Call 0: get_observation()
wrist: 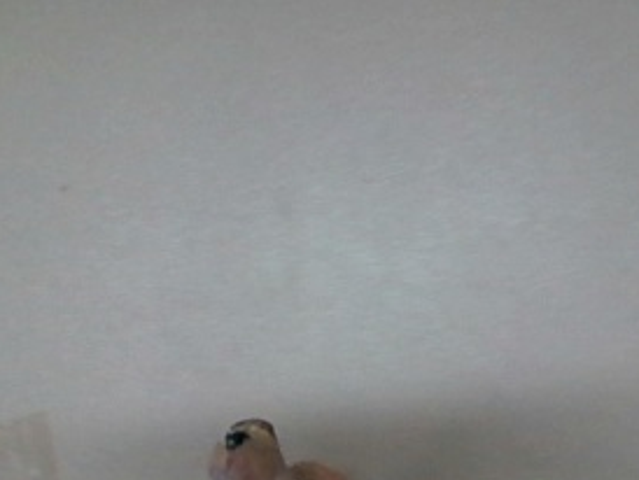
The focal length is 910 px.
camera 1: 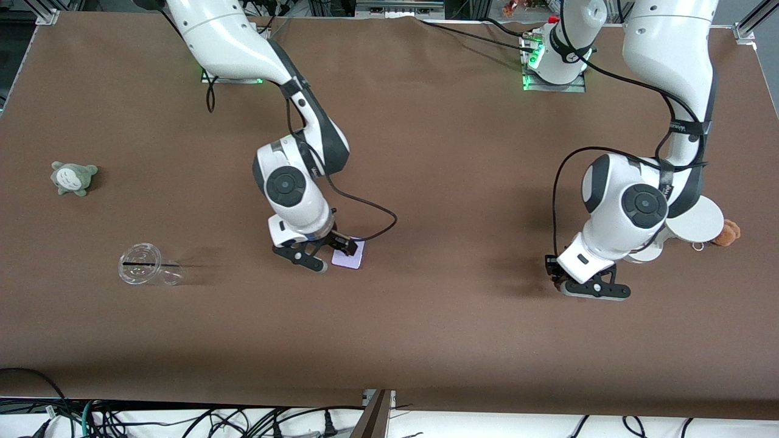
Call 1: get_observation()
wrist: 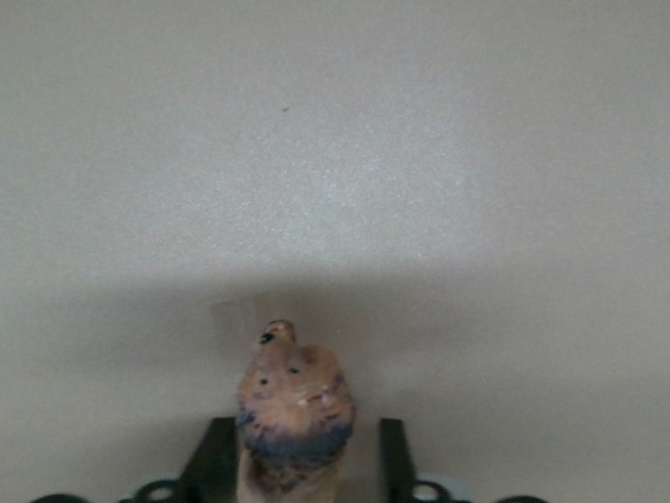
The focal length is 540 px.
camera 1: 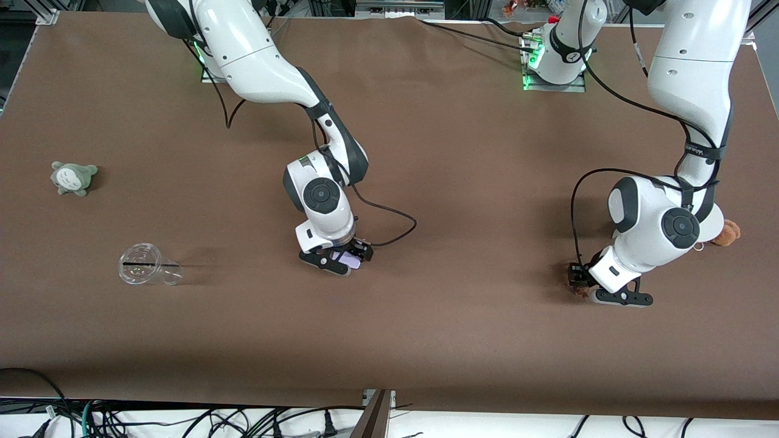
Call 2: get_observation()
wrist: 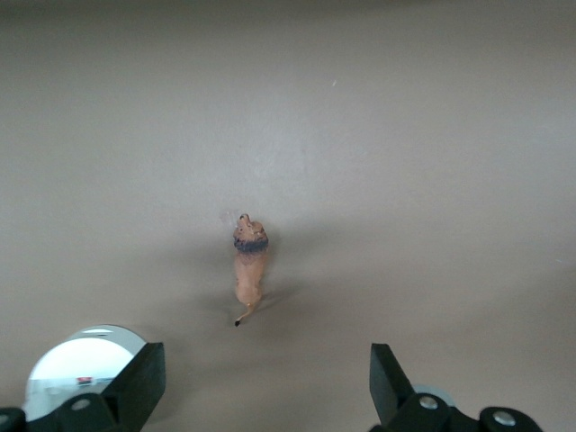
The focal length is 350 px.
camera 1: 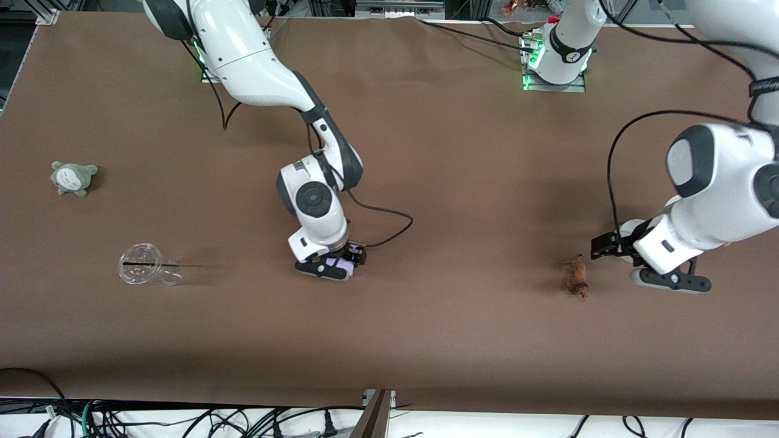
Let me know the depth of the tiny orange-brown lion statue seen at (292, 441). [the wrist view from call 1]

I'd say 141 millimeters.

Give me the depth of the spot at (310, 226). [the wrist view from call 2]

About 392 millimeters.

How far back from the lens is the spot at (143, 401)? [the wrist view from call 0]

It's roughly 273 millimeters from the lens.

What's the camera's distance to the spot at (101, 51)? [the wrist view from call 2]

360 millimeters, roughly.

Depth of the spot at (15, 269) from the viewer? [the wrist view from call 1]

It's 196 millimeters away.

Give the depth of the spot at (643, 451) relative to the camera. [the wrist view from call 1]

Around 209 millimeters.

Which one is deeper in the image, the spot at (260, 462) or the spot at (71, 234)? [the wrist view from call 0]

The spot at (71, 234) is further.

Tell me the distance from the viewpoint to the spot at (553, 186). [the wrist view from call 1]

About 205 millimeters from the camera.

